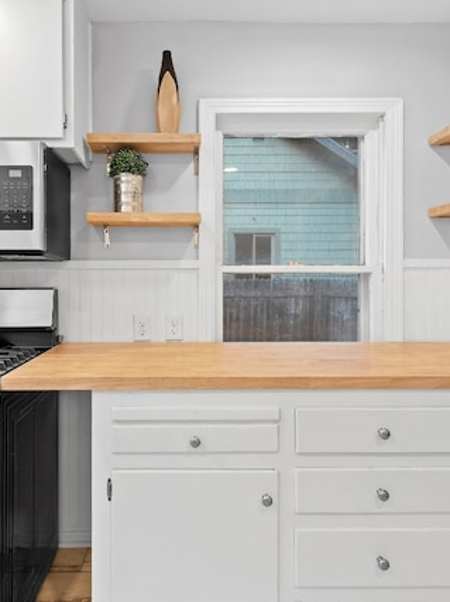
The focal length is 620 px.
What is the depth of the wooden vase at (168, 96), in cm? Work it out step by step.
Endpoints: (168, 49), (168, 133)
Physical size ≈ 33.3 cm
Size in the image = 133 - 49 = 84 px
Depth = focal length · physical size / size in the image = 620 · 33.3 / 84 = 245.8 cm
